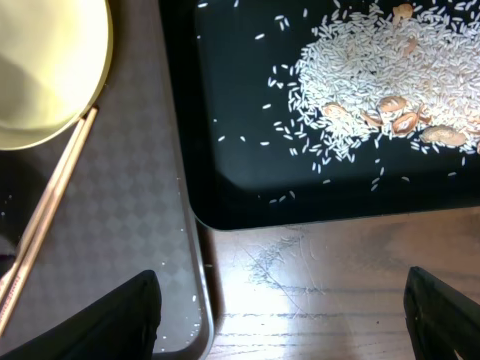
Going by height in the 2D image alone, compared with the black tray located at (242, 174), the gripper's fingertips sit lower.
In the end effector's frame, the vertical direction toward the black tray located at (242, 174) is down.
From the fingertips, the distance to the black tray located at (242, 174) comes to 17.1cm.
